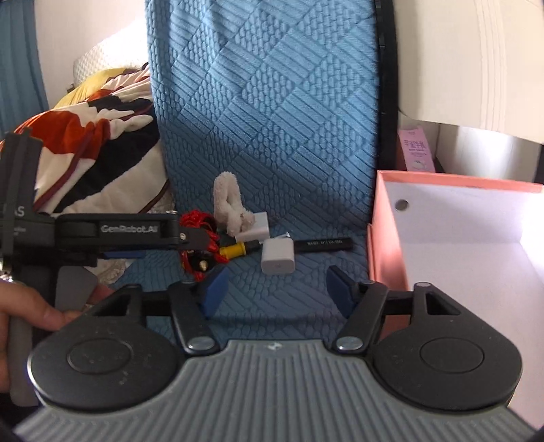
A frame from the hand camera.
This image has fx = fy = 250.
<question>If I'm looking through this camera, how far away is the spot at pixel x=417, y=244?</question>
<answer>about 33.1 centimeters</answer>
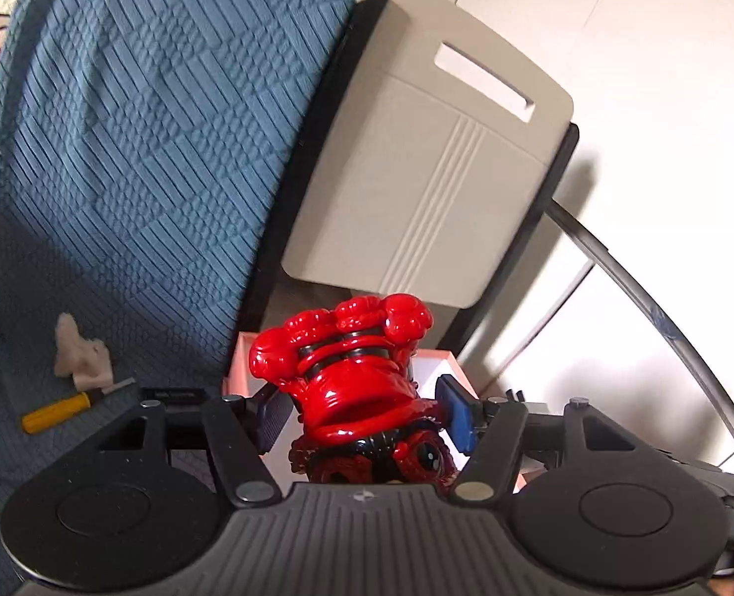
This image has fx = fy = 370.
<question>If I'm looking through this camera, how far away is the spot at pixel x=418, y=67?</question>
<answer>about 31.8 centimeters</answer>
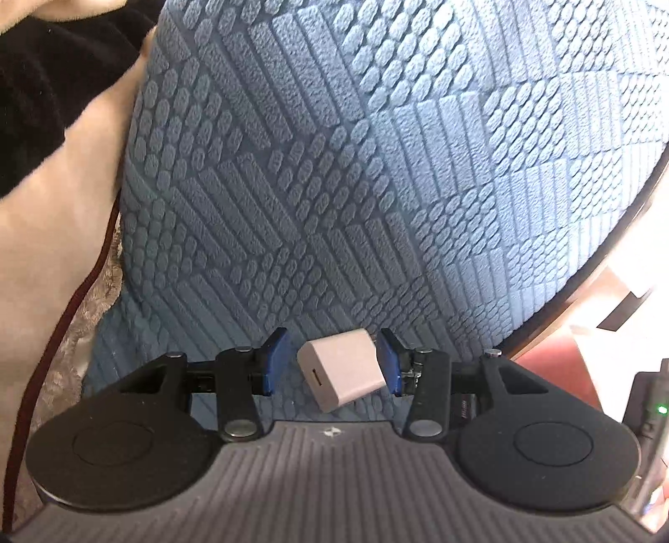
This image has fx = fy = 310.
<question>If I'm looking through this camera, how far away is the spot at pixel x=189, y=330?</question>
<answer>about 19.4 centimeters</answer>
